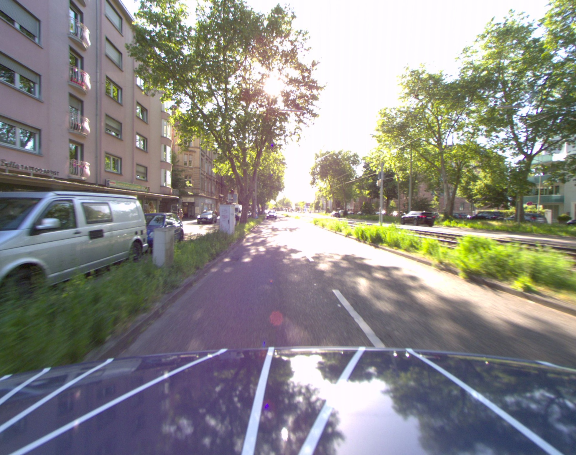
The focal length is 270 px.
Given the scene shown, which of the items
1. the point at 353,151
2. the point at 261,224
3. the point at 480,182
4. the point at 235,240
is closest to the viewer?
the point at 235,240

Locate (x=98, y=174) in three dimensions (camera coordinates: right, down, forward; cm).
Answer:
(-1336, -376, 1784)

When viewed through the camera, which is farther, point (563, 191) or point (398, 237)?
point (563, 191)

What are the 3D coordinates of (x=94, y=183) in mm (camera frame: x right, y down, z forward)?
(-13311, -2990, 17392)

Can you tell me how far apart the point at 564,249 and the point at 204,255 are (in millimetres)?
13790

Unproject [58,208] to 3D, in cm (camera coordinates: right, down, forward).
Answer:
(-433, -35, 476)

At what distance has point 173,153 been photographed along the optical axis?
123 feet

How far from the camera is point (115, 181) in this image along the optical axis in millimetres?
19805

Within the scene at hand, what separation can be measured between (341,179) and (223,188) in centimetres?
3101

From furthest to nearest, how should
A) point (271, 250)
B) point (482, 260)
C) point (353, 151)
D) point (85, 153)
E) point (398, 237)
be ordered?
1. point (353, 151)
2. point (85, 153)
3. point (271, 250)
4. point (398, 237)
5. point (482, 260)

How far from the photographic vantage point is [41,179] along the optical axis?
43.6 ft

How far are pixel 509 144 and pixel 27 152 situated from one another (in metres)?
38.0

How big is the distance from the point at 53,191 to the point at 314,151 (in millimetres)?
70498

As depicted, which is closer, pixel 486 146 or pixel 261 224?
pixel 261 224

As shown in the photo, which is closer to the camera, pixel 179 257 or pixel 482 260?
pixel 482 260

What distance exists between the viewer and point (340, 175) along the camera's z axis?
71236 millimetres

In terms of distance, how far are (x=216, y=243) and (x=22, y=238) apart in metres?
5.95

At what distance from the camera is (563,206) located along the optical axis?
3965cm

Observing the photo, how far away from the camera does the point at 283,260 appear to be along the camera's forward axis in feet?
30.6

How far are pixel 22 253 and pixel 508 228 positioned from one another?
28757 mm

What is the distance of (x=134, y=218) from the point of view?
735 centimetres

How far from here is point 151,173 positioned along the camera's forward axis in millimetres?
26254

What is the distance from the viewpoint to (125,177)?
70.0ft
